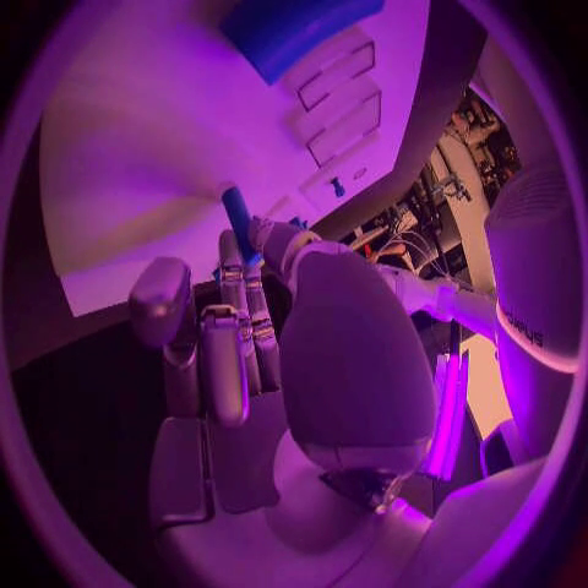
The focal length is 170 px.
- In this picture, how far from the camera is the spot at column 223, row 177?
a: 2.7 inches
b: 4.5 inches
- b: 4.5 inches
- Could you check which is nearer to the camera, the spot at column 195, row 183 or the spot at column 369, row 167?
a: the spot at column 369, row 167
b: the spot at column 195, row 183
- b: the spot at column 195, row 183
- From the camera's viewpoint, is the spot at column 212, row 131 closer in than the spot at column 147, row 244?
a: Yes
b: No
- a: Yes
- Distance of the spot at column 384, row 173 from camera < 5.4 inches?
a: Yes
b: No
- b: No
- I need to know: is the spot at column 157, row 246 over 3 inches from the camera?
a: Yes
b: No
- a: Yes
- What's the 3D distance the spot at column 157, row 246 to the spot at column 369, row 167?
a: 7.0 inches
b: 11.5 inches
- b: 11.5 inches
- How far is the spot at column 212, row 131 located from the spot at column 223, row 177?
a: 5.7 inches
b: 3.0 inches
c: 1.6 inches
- c: 1.6 inches
